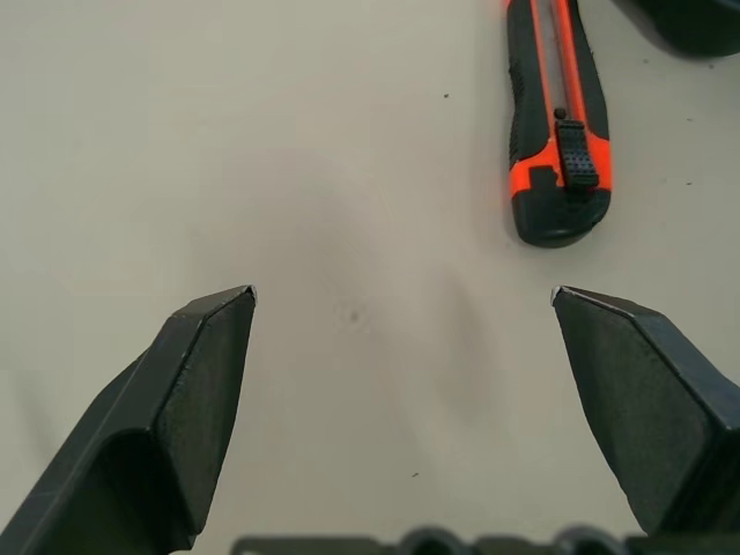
How far is the surface at 541,208 from where the picture was taken?
Options: 0.164m | 0.090m
Answer:
0.164m
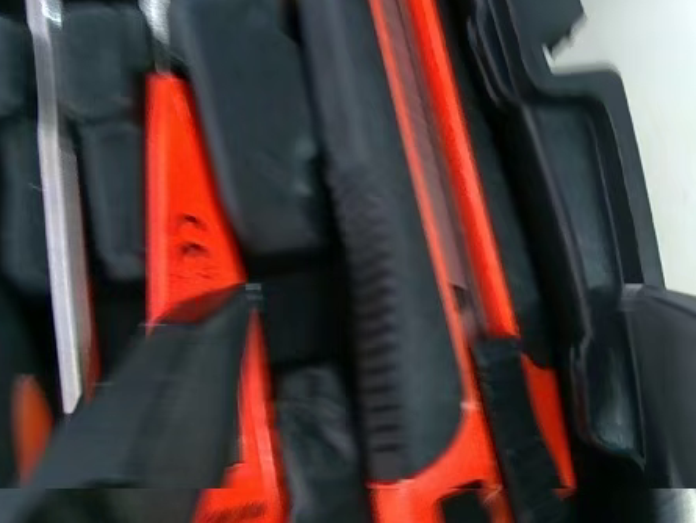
How far is the surface at 527,246 from where the picture was taken?
Options: 0.079m | 0.111m
Answer:
0.111m
